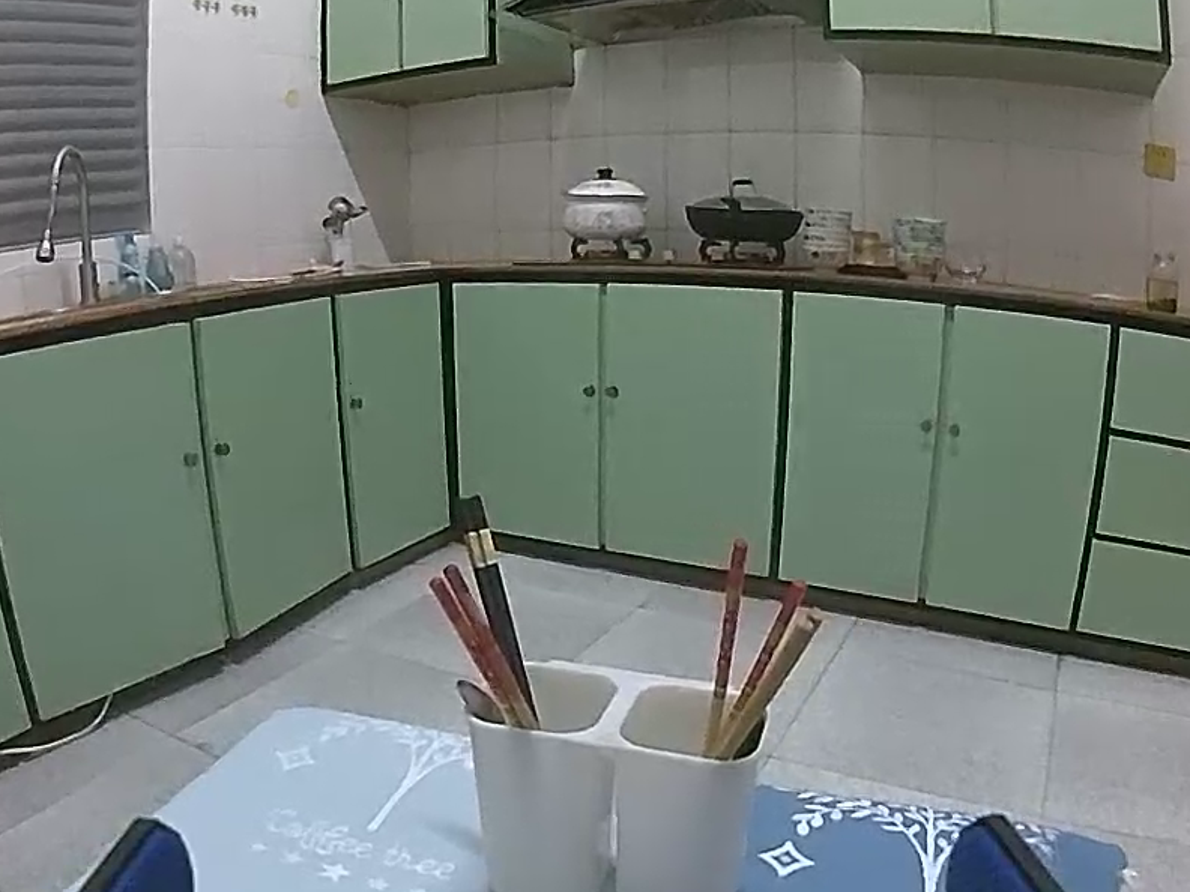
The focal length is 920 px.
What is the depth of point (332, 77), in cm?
247.1
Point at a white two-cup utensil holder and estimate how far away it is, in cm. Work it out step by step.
Position in the image: (622, 741)
Edges: (474, 770), (747, 821)
Size in pixels = sqrt((747 - 474)**2 + (821 - 770)**2) = 278 px
Actual size ~ 14.2 cm
Distance = focal length * actual size / size in pixels = 920 * 14.2 / 278 = 47.0 cm
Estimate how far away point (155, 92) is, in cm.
201.3
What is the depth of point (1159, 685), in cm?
172.2
